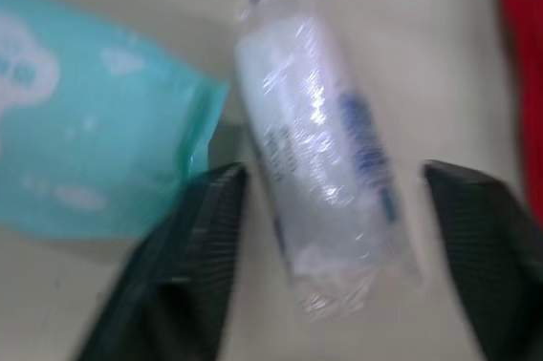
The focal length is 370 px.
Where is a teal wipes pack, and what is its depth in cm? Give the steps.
Position in the image: (101, 120)
Edge pixels: (107, 22), (107, 237)
Size in the image = 237 - 22 = 215 px
Physical size ≈ 5.1 cm
Distance from the camera = focal length × physical size / size in the image = 370 × 5.1 / 215 = 8.8 cm
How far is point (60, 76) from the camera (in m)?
0.08
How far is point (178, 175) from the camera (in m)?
0.09
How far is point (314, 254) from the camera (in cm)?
9.1
